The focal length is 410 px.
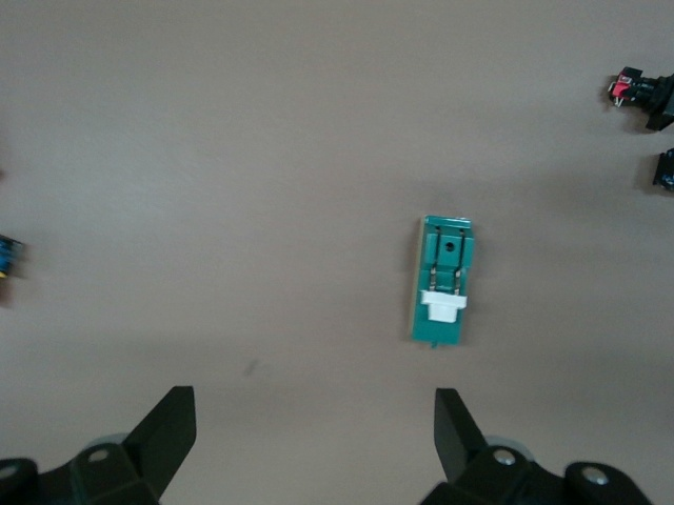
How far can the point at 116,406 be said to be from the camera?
43.2 centimetres

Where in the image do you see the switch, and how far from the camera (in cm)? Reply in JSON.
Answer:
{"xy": [442, 280], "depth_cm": 37.7}

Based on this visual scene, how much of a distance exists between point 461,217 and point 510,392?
183 millimetres

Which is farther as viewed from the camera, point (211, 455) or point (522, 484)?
point (211, 455)

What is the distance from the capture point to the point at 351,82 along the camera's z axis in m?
0.417

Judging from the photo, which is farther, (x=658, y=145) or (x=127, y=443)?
(x=658, y=145)

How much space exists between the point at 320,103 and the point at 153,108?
0.585ft

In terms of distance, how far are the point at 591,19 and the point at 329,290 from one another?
0.376 m

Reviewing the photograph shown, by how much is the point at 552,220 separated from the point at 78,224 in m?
0.493

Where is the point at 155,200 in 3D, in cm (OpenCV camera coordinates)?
(-19.5, -6.0, 42.9)

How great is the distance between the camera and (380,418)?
1.361 ft

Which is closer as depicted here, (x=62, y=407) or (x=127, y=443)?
(x=127, y=443)

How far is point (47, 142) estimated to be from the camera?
0.436 meters

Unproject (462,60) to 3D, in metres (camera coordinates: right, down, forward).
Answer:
(0.124, -0.199, 0.410)

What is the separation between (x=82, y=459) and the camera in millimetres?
104

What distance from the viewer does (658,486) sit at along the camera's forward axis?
398 millimetres

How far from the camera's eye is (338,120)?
0.418m

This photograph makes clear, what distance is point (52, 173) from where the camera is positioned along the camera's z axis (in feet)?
1.431
